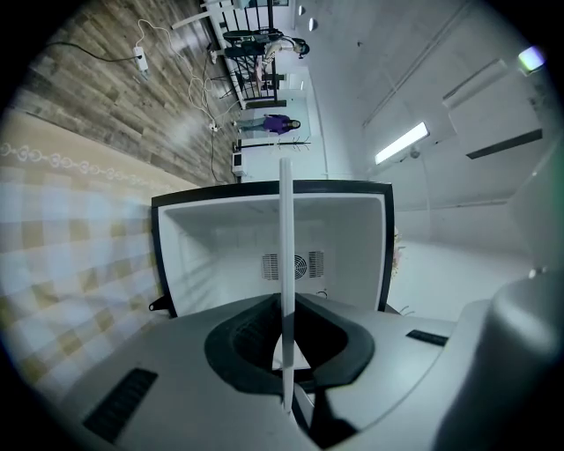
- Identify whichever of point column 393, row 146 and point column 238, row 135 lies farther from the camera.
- point column 238, row 135
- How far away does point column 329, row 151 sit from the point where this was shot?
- 3.31 meters
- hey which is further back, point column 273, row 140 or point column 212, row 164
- point column 273, row 140
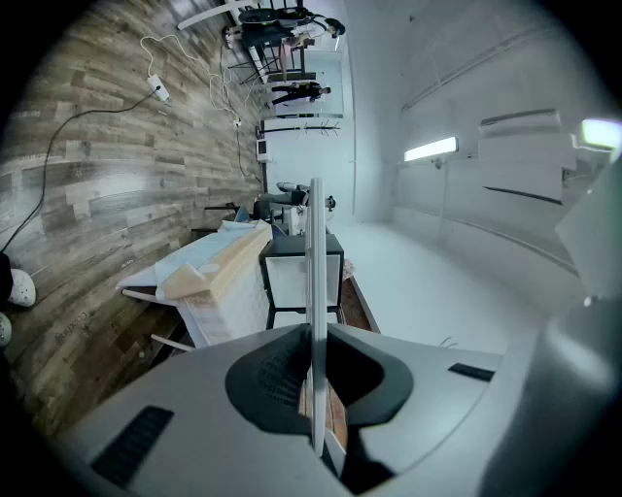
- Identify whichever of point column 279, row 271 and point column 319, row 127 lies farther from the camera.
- point column 319, row 127
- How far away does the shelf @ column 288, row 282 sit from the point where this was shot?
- 1.04 meters
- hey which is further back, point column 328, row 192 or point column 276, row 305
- point column 328, row 192
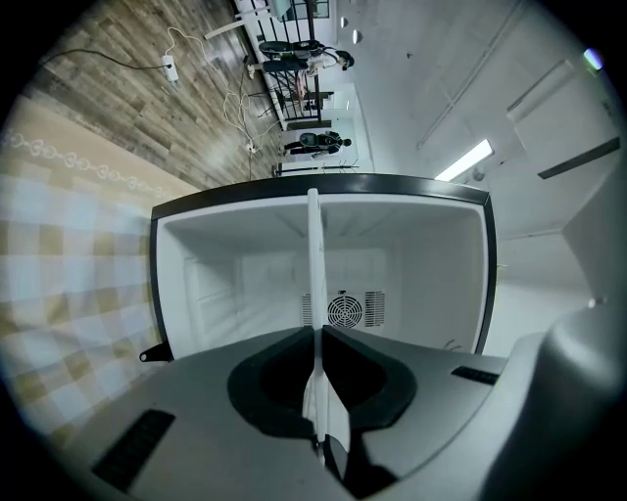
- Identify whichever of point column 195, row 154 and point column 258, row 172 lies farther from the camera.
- point column 258, row 172
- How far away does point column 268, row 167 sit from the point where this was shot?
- 2.85 meters
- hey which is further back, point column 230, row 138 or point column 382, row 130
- point column 382, row 130
